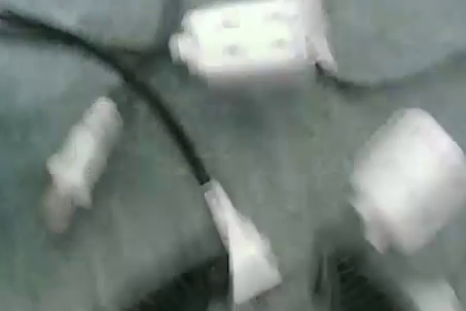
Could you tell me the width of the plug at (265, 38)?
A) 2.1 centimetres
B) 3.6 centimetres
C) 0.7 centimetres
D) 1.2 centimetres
B
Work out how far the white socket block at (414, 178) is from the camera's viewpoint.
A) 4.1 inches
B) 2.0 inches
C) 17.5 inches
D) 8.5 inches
D
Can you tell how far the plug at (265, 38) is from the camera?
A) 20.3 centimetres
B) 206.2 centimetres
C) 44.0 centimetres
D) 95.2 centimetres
A
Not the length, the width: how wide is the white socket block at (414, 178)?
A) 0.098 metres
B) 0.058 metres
B
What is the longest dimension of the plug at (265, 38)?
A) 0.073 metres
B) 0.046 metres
A
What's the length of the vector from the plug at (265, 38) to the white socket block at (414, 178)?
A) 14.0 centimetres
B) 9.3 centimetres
B
